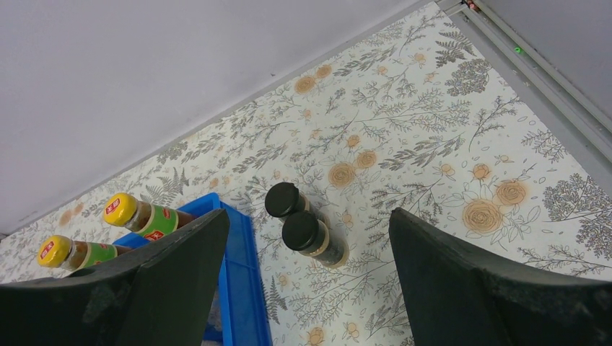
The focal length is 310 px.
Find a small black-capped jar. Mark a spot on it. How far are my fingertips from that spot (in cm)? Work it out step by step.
Where the fingertips would meet: pixel (307, 214), depth ≈ 14.9 cm
Small black-capped jar: pixel (309, 238), depth ≈ 30.4 cm
Ahead = object depth - fingertip depth = 30.4 - 14.9 = 15.5 cm
Right of the fingertips ≈ 0.1 cm
Down from the fingertips ≈ 4.2 cm
Total distance = sqrt(ahead^2 + right^2 + down^2) = sqrt(15.5^2 + 0.1^2 + 4.2^2) = 16.1 cm
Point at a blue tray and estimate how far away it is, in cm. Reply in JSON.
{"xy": [241, 291], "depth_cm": 36.8}
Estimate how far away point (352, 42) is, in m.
0.553
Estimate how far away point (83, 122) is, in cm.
57.5
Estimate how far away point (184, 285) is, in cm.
9.9
